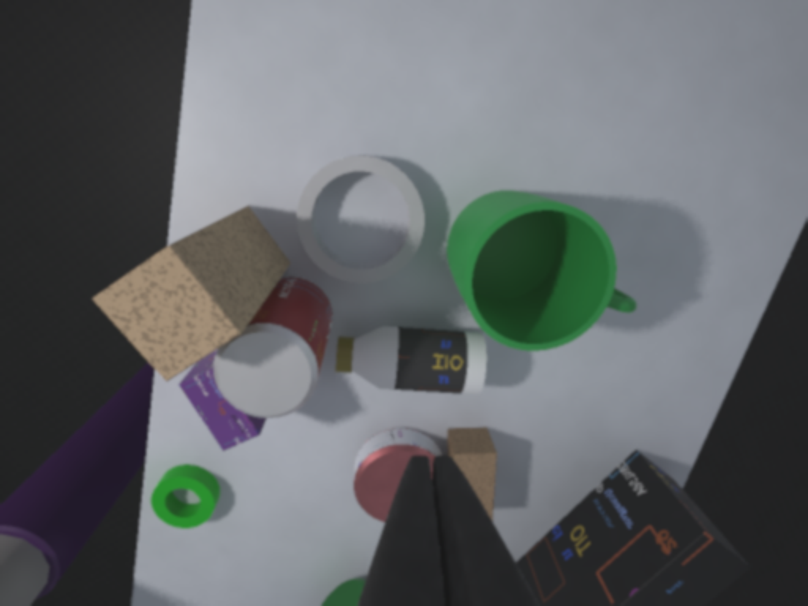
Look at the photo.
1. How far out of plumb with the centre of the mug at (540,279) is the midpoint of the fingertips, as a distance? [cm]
9
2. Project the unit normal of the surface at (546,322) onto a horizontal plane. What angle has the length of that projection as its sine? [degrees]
90
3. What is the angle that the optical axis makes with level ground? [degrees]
72
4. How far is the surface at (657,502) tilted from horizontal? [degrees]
90
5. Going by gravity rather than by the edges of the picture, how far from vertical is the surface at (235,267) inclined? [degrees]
0
